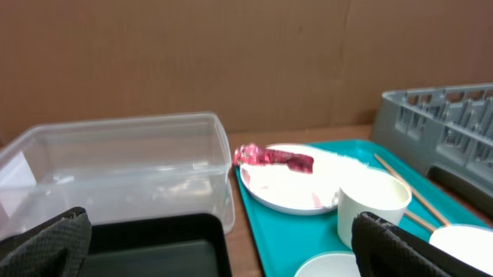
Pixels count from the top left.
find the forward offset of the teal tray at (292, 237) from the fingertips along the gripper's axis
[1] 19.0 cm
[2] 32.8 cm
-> [1] 19.0 cm
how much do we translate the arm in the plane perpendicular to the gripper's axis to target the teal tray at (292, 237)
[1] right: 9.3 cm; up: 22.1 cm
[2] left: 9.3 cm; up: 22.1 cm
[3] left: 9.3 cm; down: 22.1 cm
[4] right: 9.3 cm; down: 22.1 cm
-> [4] right: 9.3 cm; down: 22.1 cm
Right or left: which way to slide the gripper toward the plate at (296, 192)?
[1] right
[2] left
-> [1] right
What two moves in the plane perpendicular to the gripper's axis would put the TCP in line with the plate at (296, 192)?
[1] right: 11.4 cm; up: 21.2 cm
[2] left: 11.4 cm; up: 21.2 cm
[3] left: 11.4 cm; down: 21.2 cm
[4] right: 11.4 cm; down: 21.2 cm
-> [4] right: 11.4 cm; down: 21.2 cm
